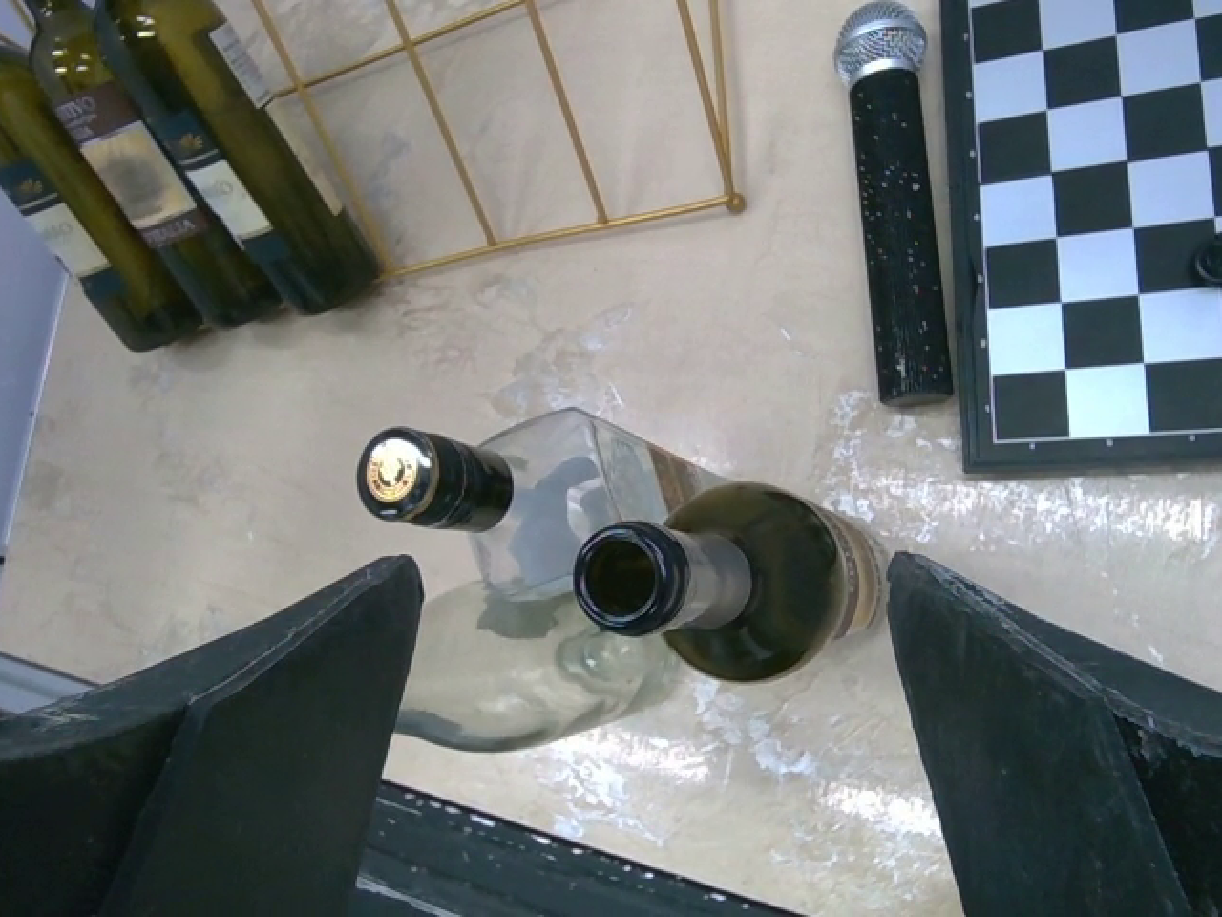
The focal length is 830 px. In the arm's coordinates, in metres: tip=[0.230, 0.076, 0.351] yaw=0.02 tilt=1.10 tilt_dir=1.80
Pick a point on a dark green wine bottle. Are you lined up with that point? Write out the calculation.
Dark green wine bottle: pixel (720, 577)
Going straight down, the gripper lands at: (815, 646)
Gap right in the image ≈ -0.011 m
Gap up in the image ≈ 0.016 m
Image right, in the arm's axes = (cos(yaw), sin(yaw)) = (cos(0.02), sin(0.02)) = (1.000, 0.020)
Image up, in the arm's axes = (-sin(yaw), cos(yaw)) = (-0.020, 1.000)
Move = gap right × image right + gap up × image up = -0.011 × (1.000, 0.020) + 0.016 × (-0.020, 1.000) = (-0.011, 0.016) m
Target = tip + move = (0.230, 0.076) + (-0.011, 0.016) = (0.219, 0.092) m
Distance to move = √((-0.011)² + 0.016²) = 0.019 m
Lined up (within 0.02 m)? 0.019 < 0.02, so yes
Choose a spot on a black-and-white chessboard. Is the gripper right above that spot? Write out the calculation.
Black-and-white chessboard: pixel (1154, 115)
Going straight down, the gripper lands at: (815, 646)
Gap right in the image ≈ 0.160 m
Gap up in the image ≈ 0.269 m
Image right, in the arm's axes = (cos(yaw), sin(yaw)) = (cos(0.02), sin(0.02)) = (1.000, 0.020)
Image up, in the arm's axes = (-sin(yaw), cos(yaw)) = (-0.020, 1.000)
Move = gap right × image right + gap up × image up = 0.160 × (1.000, 0.020) + 0.269 × (-0.020, 1.000) = (0.155, 0.272) m
Target = tip + move = (0.230, 0.076) + (0.155, 0.272) = (0.385, 0.348) m
Distance to move = √(0.155² + 0.272²) = 0.313 m
Lined up (within 0.02 m)? 0.313 ≥ 0.02, so no
